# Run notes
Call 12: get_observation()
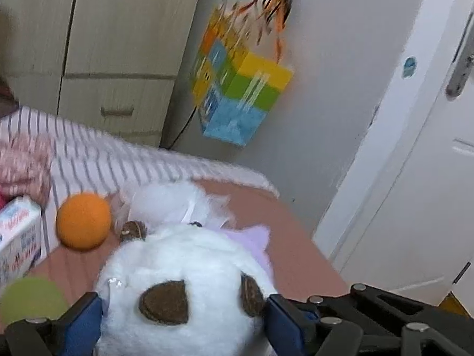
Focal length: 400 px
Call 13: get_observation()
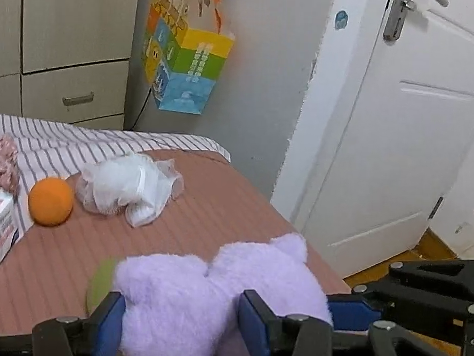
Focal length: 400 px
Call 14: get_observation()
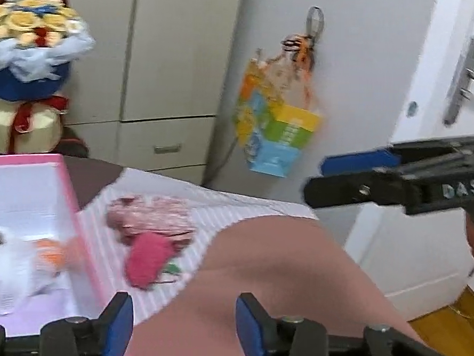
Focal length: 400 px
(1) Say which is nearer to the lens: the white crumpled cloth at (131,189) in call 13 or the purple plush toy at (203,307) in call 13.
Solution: Going with the purple plush toy.
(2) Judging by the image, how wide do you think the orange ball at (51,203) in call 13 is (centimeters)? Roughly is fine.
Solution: Roughly 4 cm.
